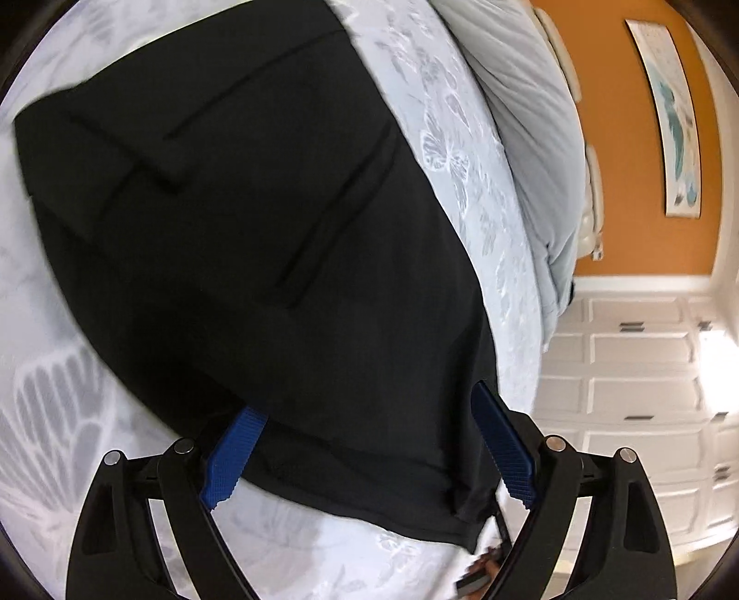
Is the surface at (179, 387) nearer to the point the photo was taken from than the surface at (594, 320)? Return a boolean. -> true
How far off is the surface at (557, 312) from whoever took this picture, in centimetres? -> Around 119.4 cm.
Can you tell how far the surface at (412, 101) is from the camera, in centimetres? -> The surface at (412, 101) sits about 24.8 cm away.
